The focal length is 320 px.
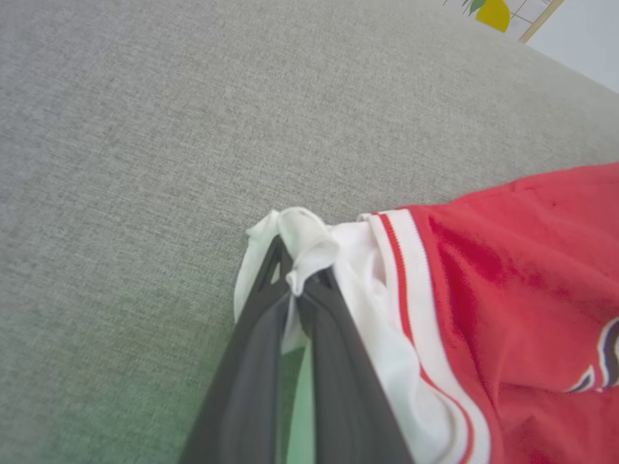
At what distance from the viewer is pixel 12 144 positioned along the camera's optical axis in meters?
0.11

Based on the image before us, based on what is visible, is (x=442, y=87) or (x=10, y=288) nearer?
(x=10, y=288)

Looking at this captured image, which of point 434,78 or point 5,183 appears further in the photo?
point 434,78

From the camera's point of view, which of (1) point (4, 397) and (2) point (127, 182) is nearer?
(1) point (4, 397)

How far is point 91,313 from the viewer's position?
98mm

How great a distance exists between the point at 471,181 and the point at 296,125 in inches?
3.78

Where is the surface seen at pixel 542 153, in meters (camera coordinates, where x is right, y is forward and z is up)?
(0.145, 0.201, 0.049)

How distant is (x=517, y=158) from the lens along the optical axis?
0.626ft

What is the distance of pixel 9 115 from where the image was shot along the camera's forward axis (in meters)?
0.11

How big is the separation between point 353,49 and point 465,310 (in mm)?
162

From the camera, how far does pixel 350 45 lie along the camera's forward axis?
194 millimetres

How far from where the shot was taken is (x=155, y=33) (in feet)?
0.50

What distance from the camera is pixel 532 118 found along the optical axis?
218mm

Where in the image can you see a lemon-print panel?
[492,13]

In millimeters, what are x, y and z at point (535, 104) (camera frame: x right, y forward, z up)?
(162, 229, 92)

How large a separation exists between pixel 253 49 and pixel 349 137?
0.245ft

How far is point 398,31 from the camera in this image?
0.723ft

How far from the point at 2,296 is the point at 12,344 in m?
0.02
